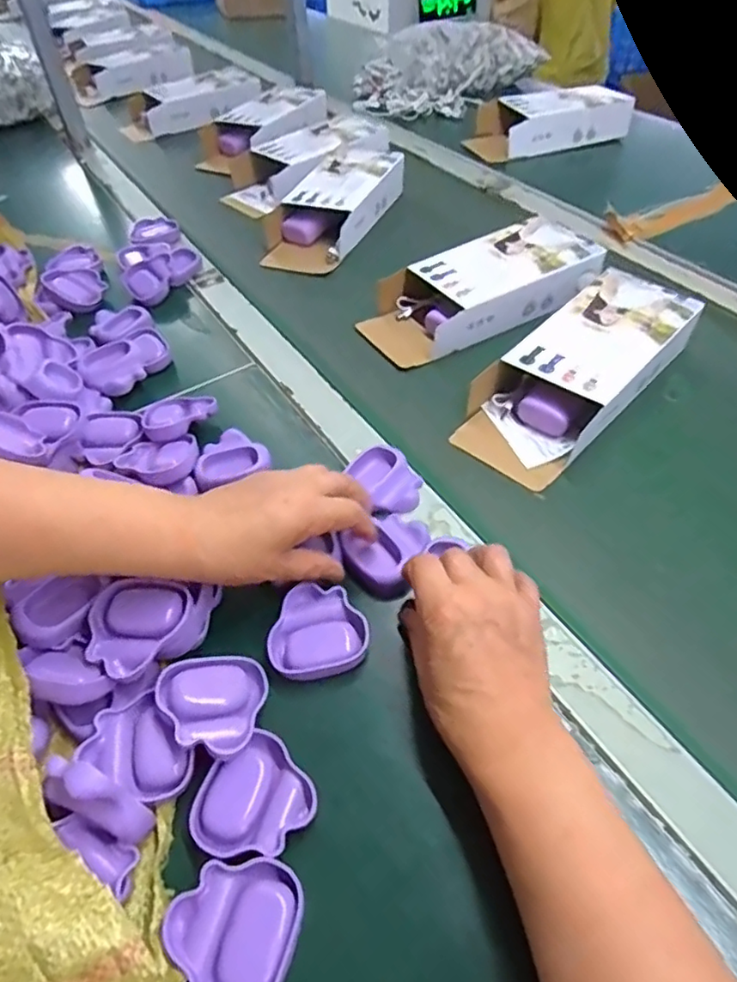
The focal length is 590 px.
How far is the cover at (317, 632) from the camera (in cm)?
38.8
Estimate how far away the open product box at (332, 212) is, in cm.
76.9
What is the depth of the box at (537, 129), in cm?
89.4
